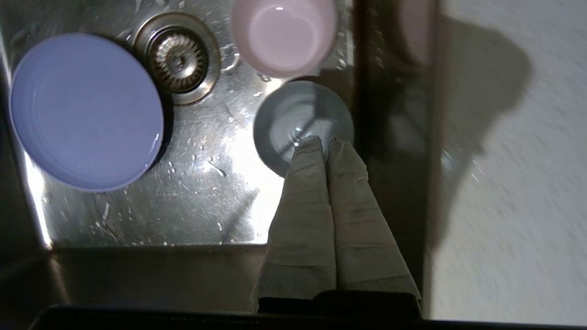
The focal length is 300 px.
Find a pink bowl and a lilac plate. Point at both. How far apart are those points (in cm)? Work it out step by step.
Pink bowl: pixel (284, 29), depth ≈ 37.3 cm
Lilac plate: pixel (86, 110), depth ≈ 40.0 cm
Offset in the image plane ≈ 28.8 cm
Depth offset = 40.0 - 37.3 = 2.7 cm
Straight-line distance = √(offset in the image plane² + depth offset²) = √(28.8² + 2.7²) = 28.9 cm
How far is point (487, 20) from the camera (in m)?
0.19
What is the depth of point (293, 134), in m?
0.40
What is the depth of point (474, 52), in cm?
19.1
